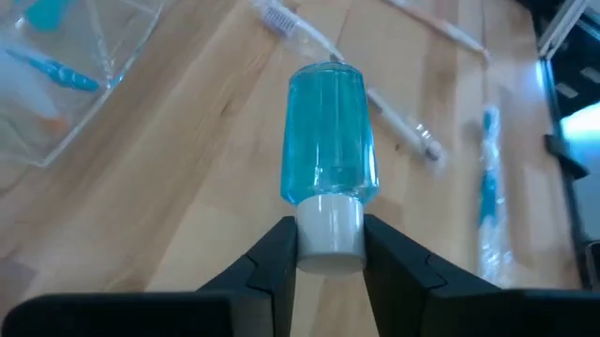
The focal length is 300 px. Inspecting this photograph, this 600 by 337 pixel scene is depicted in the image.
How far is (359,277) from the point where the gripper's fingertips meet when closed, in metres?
0.09

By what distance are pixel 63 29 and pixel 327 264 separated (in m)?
0.21

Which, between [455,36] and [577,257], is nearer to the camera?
[577,257]

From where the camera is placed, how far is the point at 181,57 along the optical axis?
204 mm

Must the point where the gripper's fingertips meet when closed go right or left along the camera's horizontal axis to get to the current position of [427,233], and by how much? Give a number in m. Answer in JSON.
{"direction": "right", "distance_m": 0.082}

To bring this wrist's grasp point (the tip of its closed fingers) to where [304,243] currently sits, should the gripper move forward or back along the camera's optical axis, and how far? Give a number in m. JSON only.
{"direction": "back", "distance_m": 0.020}

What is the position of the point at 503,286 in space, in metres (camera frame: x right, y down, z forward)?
(0.151, 0.086, 0.224)

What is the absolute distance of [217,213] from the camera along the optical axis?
17.1 cm

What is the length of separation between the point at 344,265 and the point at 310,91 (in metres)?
0.07

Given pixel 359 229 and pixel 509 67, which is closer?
pixel 359 229

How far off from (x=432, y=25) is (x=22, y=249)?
0.40 m

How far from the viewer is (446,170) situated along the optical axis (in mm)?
255

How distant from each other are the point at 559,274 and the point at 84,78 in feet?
1.22

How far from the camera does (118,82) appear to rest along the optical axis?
181mm

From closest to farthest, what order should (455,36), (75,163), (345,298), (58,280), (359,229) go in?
(359,229)
(58,280)
(75,163)
(345,298)
(455,36)

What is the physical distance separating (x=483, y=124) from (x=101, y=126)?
324mm

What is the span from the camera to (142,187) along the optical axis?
0.16 meters

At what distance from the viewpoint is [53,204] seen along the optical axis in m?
0.14

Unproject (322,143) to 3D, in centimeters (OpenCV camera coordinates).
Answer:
(0.8, -1.0, 10.9)

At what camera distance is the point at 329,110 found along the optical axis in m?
0.12

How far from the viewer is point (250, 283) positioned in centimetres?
6.0

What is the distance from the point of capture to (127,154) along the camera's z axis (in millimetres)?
166

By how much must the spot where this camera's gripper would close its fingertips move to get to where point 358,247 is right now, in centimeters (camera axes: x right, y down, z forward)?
(0.7, 0.3, -2.0)

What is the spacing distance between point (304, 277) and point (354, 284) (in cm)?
3.3

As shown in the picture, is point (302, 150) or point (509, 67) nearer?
point (302, 150)

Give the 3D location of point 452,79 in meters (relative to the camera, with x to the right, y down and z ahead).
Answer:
(0.158, -0.097, 0.317)

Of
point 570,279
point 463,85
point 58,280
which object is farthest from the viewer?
point 463,85
